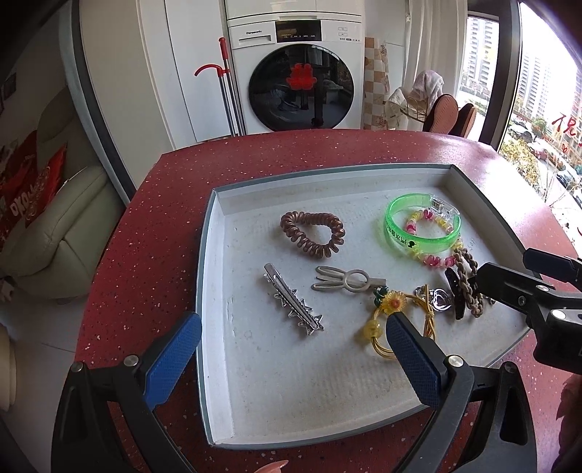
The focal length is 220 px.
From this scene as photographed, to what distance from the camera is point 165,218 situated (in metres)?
0.244

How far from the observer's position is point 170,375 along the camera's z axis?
72 millimetres

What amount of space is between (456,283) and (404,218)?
0.291 ft

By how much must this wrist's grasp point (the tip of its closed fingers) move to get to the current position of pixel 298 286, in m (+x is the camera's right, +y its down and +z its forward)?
(0.004, -0.006, 0.040)

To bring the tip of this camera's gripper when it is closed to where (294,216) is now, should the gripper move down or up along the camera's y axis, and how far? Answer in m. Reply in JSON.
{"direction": "up", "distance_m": 0.063}

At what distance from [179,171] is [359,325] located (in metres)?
0.337

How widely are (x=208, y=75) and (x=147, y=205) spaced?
34.89 inches

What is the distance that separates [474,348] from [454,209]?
126mm

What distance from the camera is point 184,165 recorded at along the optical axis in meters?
0.325

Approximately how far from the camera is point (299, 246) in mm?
184

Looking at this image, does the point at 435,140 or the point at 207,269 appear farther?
the point at 435,140

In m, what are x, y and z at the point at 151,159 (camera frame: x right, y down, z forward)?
(-0.580, -0.366, 0.728)

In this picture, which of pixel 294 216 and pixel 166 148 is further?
pixel 166 148

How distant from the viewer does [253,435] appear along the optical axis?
105 millimetres

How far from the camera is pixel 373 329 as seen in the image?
5.30 inches

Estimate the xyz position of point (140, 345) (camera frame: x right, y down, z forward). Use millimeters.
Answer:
(-132, 83, 147)

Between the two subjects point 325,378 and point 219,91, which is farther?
point 219,91

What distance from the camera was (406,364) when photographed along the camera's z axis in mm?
81

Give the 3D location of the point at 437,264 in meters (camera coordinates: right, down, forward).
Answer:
(0.124, 0.013, 0.165)

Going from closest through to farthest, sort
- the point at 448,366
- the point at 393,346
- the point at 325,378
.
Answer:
the point at 448,366, the point at 393,346, the point at 325,378

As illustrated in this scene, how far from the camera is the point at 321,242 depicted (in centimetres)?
19.5

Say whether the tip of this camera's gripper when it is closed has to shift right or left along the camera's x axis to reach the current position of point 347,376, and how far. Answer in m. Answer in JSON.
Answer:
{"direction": "right", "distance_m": 0.035}

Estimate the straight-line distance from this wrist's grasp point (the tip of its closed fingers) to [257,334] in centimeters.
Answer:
4.1

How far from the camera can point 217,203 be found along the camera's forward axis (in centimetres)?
20.5

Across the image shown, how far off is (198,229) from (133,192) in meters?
0.905

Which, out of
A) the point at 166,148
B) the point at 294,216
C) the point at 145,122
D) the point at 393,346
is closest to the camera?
the point at 393,346

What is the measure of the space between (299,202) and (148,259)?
174mm
